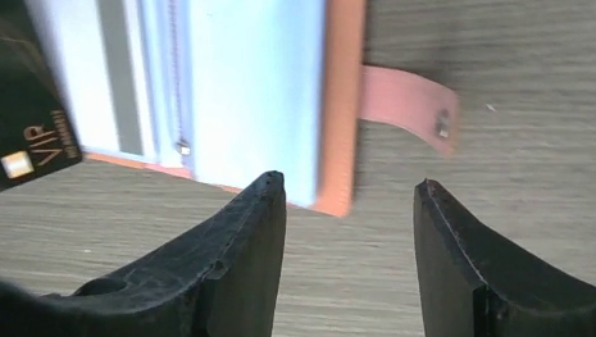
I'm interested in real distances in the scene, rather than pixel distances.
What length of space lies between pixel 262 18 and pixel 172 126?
67 millimetres

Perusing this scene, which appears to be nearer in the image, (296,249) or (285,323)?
(296,249)

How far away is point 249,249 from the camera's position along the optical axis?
0.10m

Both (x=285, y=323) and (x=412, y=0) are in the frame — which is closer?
(x=412, y=0)

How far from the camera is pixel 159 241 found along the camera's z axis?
289mm

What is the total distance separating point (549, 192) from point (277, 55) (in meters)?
0.12

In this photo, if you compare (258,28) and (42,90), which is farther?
(42,90)

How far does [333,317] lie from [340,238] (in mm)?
45

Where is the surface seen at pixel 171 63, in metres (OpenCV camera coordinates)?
(-0.051, -0.043, 0.229)

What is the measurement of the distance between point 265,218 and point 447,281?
4.2 cm

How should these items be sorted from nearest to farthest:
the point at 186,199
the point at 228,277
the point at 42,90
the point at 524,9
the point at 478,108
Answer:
the point at 228,277
the point at 524,9
the point at 478,108
the point at 42,90
the point at 186,199

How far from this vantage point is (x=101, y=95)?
0.25 meters

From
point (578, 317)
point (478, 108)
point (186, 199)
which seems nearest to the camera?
point (578, 317)

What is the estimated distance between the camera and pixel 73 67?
24.8 cm

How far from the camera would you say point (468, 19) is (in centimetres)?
18.5

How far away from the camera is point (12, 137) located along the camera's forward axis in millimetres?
248

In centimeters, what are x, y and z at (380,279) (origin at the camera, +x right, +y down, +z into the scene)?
(3.7, 4.9, 24.9)

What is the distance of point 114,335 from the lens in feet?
0.16

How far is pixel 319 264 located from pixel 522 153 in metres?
0.11

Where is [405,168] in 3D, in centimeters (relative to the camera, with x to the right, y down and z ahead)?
(4.4, 0.0, 22.0)

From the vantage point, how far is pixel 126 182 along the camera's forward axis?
0.28m

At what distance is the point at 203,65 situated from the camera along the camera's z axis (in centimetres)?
22.4

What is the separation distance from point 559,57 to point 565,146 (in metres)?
0.03
